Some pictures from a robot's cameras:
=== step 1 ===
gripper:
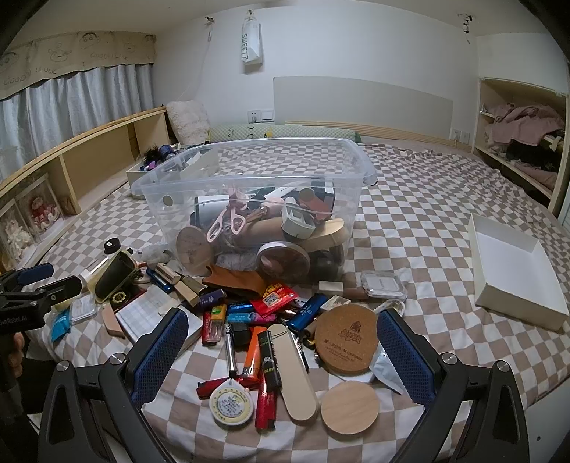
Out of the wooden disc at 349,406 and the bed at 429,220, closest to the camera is the wooden disc.
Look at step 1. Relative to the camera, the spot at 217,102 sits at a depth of 125 centimeters.
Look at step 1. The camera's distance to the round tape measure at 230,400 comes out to 20 centimeters.
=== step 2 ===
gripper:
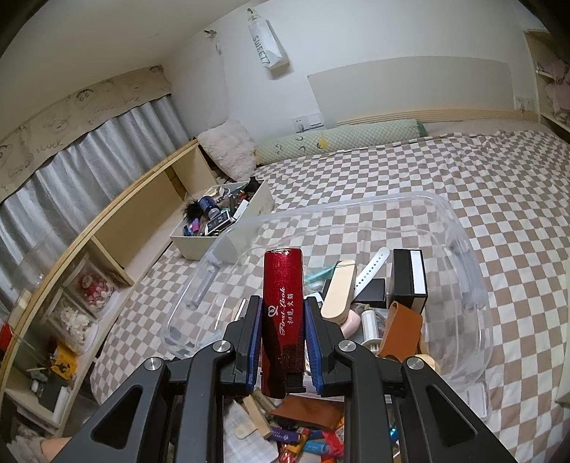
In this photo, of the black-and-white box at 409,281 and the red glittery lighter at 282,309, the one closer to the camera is the red glittery lighter.
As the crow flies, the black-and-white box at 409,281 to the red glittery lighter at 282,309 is 24 centimeters.
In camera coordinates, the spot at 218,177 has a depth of 117 centimeters.
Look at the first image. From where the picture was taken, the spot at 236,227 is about 35 centimeters away.
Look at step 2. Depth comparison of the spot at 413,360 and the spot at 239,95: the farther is the spot at 239,95.
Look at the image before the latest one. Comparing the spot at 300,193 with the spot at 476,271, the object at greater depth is the spot at 476,271.
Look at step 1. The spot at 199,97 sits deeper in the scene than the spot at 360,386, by 103 centimeters.
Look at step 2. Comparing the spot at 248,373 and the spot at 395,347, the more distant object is the spot at 395,347.
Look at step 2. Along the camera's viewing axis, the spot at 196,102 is 119 centimeters out.
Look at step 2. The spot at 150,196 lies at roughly 102 centimeters from the camera.
